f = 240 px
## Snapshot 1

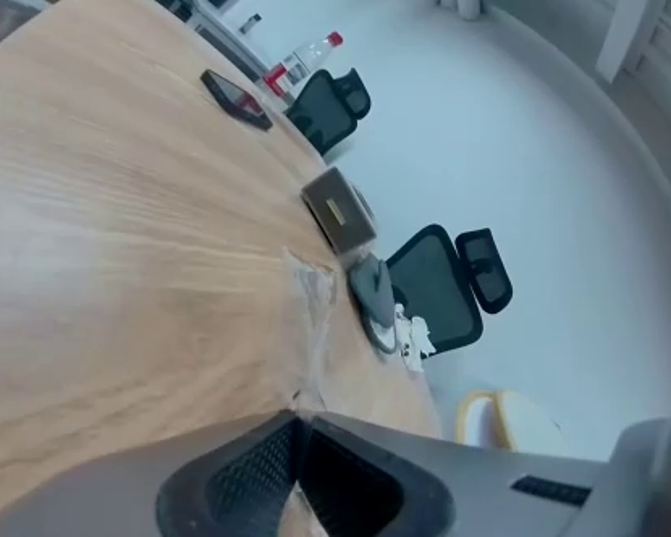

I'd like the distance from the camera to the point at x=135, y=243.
The depth is 0.088 m.
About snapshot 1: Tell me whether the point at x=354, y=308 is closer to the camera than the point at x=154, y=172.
no
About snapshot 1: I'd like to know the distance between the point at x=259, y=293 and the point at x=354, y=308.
0.197 m
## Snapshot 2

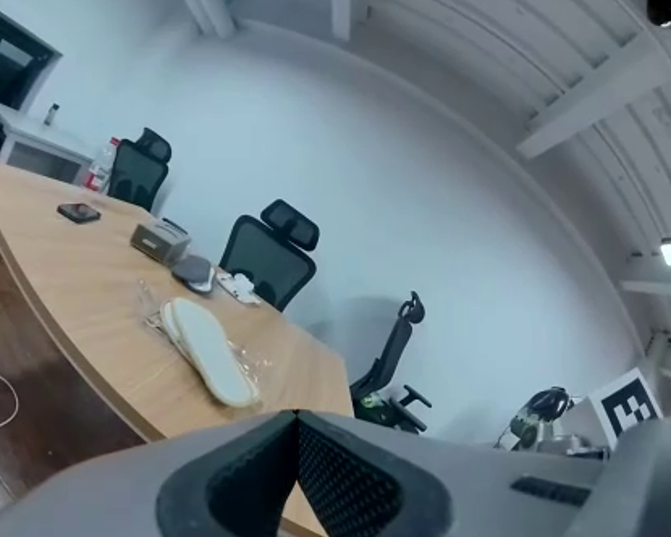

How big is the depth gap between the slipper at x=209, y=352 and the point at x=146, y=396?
The slipper at x=209, y=352 is farther by 0.128 m.
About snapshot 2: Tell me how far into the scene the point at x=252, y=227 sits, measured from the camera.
Depth: 1.264 m.
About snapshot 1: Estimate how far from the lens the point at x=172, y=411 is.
Depth: 0.068 m.
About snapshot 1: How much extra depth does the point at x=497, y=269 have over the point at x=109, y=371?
I'd say 0.905 m.
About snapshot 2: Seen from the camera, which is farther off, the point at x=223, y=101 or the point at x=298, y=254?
The point at x=223, y=101 sits farther back.
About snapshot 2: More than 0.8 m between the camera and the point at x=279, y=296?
yes
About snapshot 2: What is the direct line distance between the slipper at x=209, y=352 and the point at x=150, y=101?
Estimated: 2.729 m.
